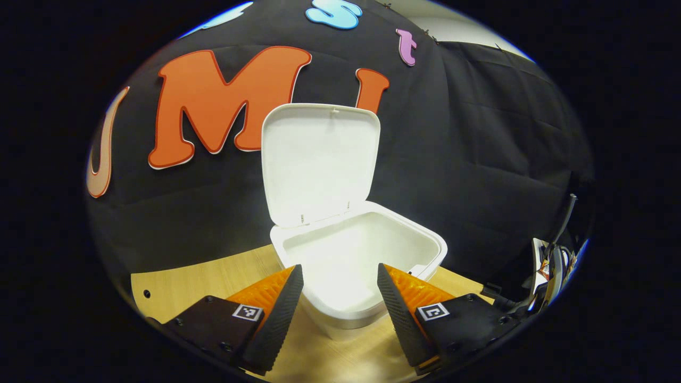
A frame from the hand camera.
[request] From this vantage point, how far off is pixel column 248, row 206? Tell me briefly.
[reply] 24.6 cm from the camera.
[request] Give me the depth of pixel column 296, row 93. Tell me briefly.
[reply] 18.9 cm or so.
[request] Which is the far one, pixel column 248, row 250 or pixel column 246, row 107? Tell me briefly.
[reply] Pixel column 248, row 250, I'd say.
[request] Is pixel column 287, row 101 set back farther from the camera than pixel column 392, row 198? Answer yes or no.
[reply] No
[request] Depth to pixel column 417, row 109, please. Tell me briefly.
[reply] That's 25.7 cm.
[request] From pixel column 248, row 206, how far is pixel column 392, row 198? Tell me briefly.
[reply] I get 26.5 cm.
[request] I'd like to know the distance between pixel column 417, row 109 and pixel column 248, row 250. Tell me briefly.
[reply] Roughly 45.0 cm.
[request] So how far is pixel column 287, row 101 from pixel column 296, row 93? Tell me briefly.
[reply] approx 1.7 cm
